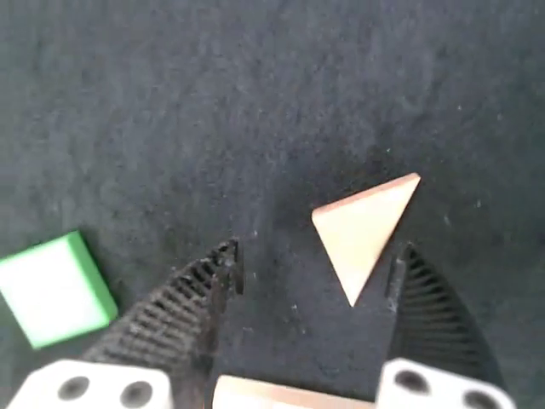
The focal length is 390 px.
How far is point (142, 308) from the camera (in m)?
0.095
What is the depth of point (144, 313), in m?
0.094
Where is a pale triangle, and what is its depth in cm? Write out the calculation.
Position in the image: (362, 230)
Edge pixels: (321, 206), (387, 241)
Apparent size = sqrt((387 - 321)**2 + (241 - 206)**2) = 75 px
Real size ~ 2.5 cm
Depth = focal length * real size / apparent size = 390 * 2.5 / 75 = 13.0 cm
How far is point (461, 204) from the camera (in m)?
0.131
